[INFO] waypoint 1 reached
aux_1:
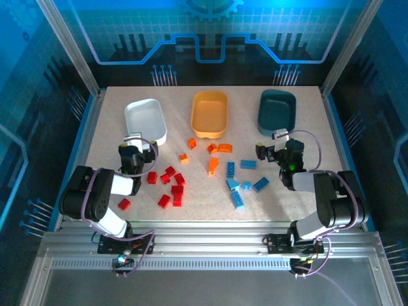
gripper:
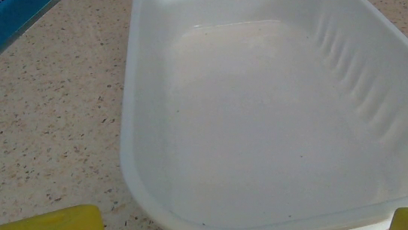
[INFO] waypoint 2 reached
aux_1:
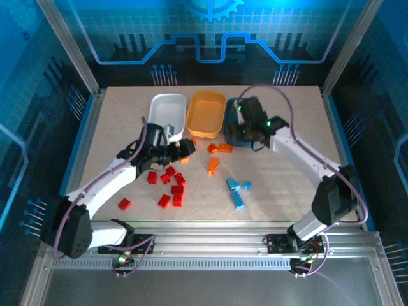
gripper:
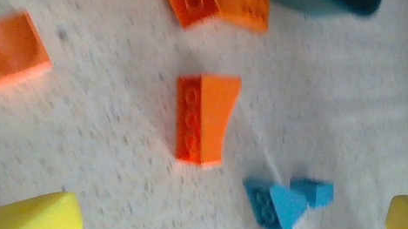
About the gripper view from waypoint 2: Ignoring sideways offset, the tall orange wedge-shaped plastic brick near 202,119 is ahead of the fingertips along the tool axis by 5 in.
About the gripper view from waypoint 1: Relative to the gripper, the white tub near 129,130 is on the left.
